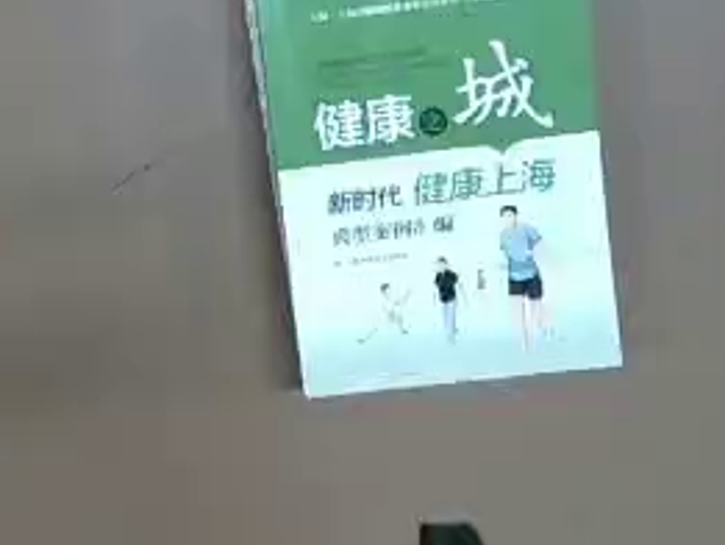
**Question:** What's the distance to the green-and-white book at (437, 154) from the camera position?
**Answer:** ~588 mm

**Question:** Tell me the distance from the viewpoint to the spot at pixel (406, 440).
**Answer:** ~660 mm

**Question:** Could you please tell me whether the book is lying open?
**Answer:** No, the book is closed.

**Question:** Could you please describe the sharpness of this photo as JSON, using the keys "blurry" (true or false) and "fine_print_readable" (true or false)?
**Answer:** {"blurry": true, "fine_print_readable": false}

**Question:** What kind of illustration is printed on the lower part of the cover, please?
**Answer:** Cartoon-style human figures

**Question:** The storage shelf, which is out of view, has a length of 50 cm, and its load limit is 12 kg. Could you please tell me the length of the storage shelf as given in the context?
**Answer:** The storage shelf has a length of 50 cm.

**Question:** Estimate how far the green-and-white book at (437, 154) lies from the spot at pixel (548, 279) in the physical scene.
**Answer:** ~92 mm

